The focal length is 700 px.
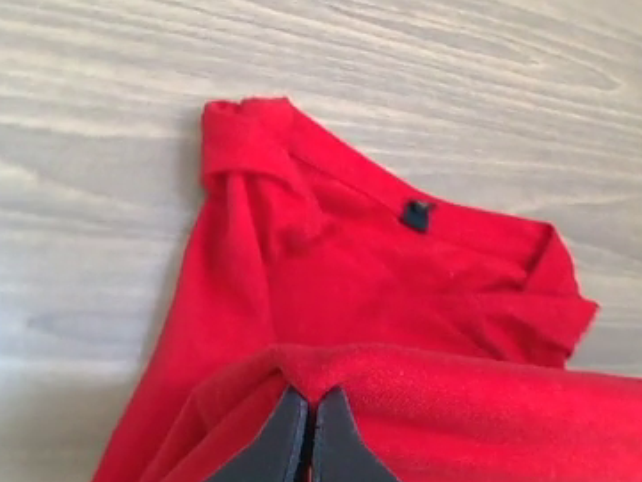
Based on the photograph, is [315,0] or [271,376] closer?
[271,376]

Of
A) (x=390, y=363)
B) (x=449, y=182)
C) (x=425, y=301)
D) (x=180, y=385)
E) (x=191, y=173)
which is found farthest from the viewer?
(x=449, y=182)

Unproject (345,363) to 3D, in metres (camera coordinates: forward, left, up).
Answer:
(0.153, -0.006, -0.027)

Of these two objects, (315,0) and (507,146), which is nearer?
(315,0)

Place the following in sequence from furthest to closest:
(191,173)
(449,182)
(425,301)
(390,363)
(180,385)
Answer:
(449,182) > (425,301) > (191,173) > (180,385) > (390,363)

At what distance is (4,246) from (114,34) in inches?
4.12

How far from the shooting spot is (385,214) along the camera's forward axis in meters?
0.35

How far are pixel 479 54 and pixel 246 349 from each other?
0.22 meters

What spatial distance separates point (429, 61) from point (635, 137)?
156mm

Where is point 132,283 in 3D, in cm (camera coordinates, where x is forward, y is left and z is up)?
(29.6, 8.0, -1.8)

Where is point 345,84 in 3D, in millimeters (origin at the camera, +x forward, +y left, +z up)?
(360, -13, 78)

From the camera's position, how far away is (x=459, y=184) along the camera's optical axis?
0.38 m

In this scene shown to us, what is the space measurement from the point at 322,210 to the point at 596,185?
0.19 metres

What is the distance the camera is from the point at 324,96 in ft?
1.16

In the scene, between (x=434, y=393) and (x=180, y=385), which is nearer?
(x=434, y=393)

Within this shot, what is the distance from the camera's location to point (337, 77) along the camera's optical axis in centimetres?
35.9

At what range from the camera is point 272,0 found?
1.156ft

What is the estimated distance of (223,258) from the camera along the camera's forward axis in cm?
29.9

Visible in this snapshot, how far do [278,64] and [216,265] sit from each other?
0.355 feet

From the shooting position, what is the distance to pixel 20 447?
26.6cm

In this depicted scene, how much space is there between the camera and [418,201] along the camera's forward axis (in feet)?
1.17

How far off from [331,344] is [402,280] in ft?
0.17

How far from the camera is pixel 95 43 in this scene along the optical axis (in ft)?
1.02
